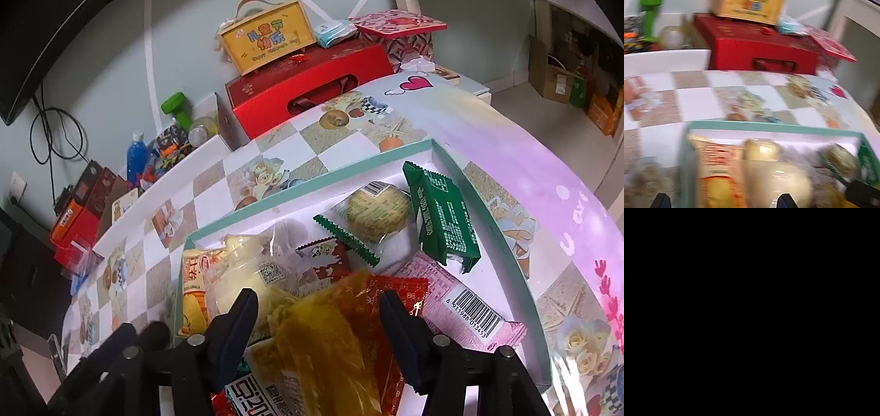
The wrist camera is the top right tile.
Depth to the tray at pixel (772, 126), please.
The depth is 26.5 cm.

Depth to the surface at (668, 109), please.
The depth is 26.5 cm.

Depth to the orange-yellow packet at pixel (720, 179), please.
The depth is 16.9 cm.

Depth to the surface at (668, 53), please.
The depth is 33.3 cm.

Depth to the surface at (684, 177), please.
The depth is 17.3 cm.

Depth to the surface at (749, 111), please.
The depth is 31.7 cm.

